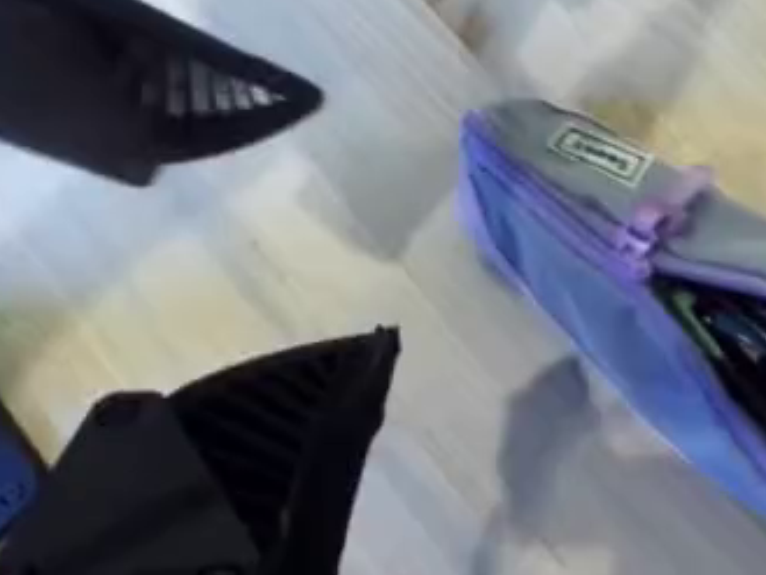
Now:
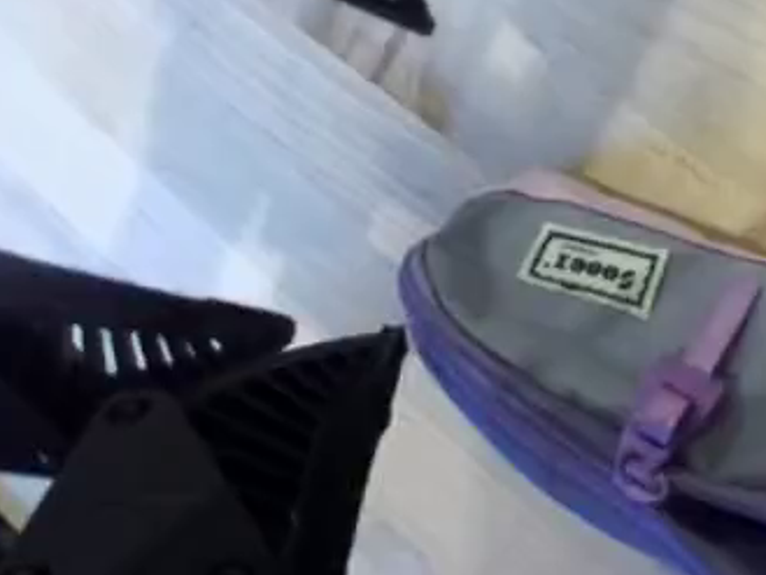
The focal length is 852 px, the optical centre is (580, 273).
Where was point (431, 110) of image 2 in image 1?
[471, 36]
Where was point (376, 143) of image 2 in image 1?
[418, 50]
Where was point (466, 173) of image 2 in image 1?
[486, 88]
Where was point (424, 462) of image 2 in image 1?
[389, 304]
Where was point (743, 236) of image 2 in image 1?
[685, 180]
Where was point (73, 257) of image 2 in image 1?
hidden
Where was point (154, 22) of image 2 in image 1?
out of view
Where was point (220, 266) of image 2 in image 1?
hidden
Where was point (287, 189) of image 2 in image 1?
[328, 67]
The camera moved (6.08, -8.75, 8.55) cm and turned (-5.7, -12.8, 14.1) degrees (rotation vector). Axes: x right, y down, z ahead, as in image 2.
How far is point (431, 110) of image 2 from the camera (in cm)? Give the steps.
Match in image 1: (471, 36)
Lens distortion: small
Corrected for the turn = (471, 36) rotated by (5.7, 12.8, -14.1) degrees = (594, -43)
Disparity in x = 594 - 431 = 163 px
Pixels from centre = 594 - 580 = 14 px
Depth = (focal length * move right - pixels from centre * move ahead) / disparity = (852 * 6.08 - 14 * 8.55) / 163 = (5180.16 - 119.7) / 163 = 5060.46 / 163 = 31.0 cm
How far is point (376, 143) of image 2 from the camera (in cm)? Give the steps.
Match in image 1: (418, 50)
Lens distortion: small
Corrected for the turn = (418, 50) rotated by (5.7, 12.8, -14.1) degrees = (547, -12)
Disparity in x = 547 - 376 = 171 px
Pixels from centre = 547 - 580 = -33 px
Depth = (focal length * move right - pixels from centre * move ahead) / disparity = (852 * 6.08 - (-33) * 8.55) / 171 = (5180.16 - (-282.15)) / 171 = 5462.31 / 171 = 31.9 cm
